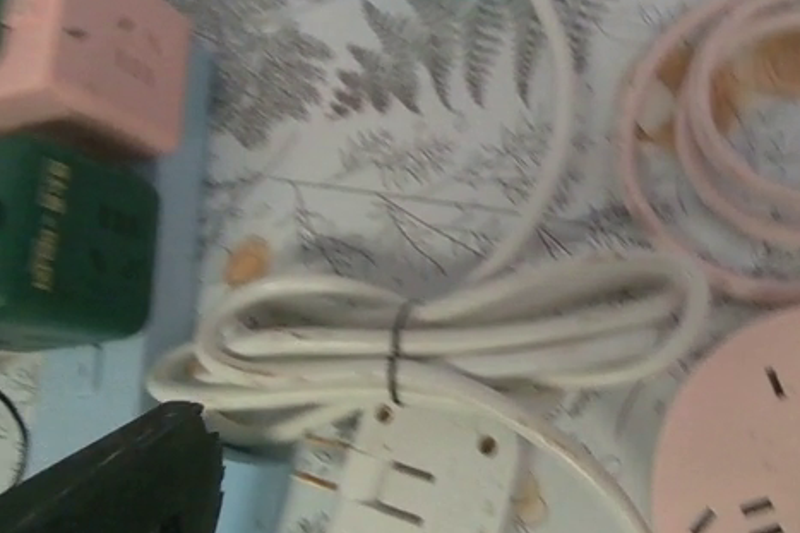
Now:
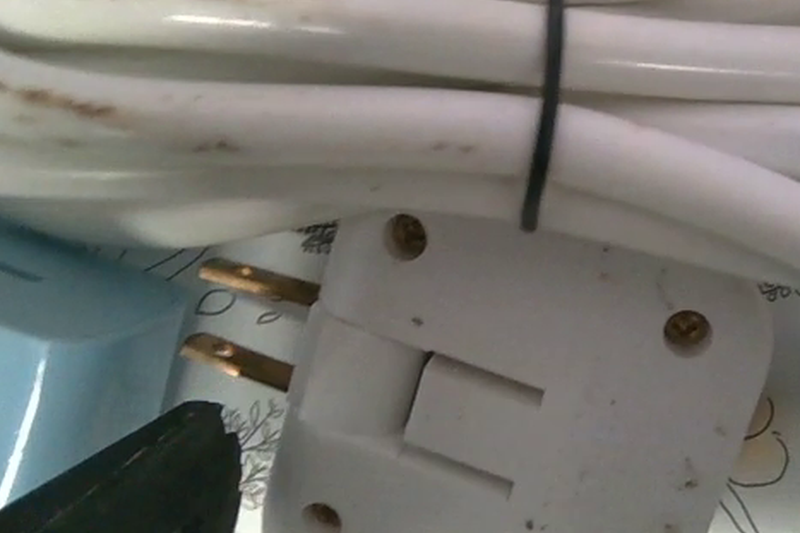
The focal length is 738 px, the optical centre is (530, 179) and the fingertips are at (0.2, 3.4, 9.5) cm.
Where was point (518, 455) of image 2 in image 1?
[424, 505]
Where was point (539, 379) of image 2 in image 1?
[432, 470]
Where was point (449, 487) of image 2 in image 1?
[397, 523]
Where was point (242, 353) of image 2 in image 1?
[314, 477]
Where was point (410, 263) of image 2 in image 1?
[385, 425]
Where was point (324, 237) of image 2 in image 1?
[351, 419]
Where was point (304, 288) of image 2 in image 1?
[342, 443]
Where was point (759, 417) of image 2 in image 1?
[525, 485]
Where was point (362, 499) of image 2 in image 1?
[361, 532]
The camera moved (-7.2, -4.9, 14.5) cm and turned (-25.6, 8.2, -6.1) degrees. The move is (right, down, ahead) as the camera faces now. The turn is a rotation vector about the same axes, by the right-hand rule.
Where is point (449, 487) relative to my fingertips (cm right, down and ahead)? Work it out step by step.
Match in image 1: (397, 523)
Lens distortion: small
Corrected for the turn = (397, 523) rotated by (25.6, -8.2, 6.1) degrees = (283, 157)
Parallax in y = 157 - 487 = -330 px
Pixels from centre = 157 - 179 = -22 px
Depth = (focal length · move down - pixels from centre · move ahead) / parallax = (738 · (-4.9) - (-22) · 14.5) / (-330) = (-3616.2 - (-319)) / (-330) = -3297.2 / (-330) = 10.0 cm
Right of the camera = (x - centre x) · depth / focal length = (449 - 530) · 10.0 / 738 = -1.1 cm
Down from the camera = (y - centre y) · depth / focal length = (487 - 179) · 10.0 / 738 = 4.2 cm
From the fingertips = (right, down, depth) - fingertips = (-1.1, 4.2, 10.0) - (0.2, 3.4, 9.5) = (-1.3, 0.8, 0.5) cm
Would the fingertips close on that exact spot? yes
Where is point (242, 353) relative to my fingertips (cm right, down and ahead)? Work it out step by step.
Match in image 1: (314, 477)
Lens distortion: small
Corrected for the turn = (314, 477) rotated by (25.6, -8.2, 6.1) degrees = (198, 109)
Parallax in y = 109 - 353 = -244 px
Pixels from centre = 109 - 179 = -70 px
Depth = (focal length · move down - pixels from centre · move ahead) / parallax = (738 · (-4.9) - (-70) · 14.5) / (-244) = (-3616.2 - (-1015)) / (-244) = -2601.2 / (-244) = 10.7 cm
Right of the camera = (x - centre x) · depth / focal length = (242 - 530) · 10.7 / 738 = -4.2 cm
Down from the camera = (y - centre y) · depth / focal length = (353 - 179) · 10.7 / 738 = 2.5 cm
From the fingertips = (right, down, depth) - fingertips = (-4.2, 2.5, 10.7) - (0.2, 3.4, 9.5) = (-4.4, -0.9, 1.2) cm
Would the fingertips close on that exact spot? maybe
